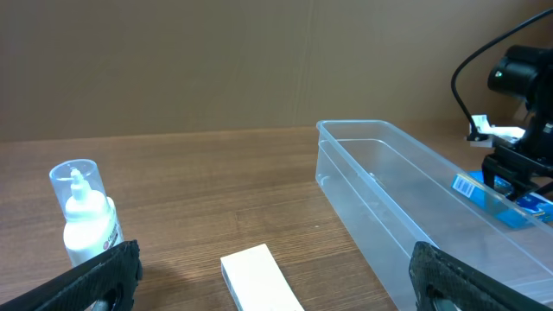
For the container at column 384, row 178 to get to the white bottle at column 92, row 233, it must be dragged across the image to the left.
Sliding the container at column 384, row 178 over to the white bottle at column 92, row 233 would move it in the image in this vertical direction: down.
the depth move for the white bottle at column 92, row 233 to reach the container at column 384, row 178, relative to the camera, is farther
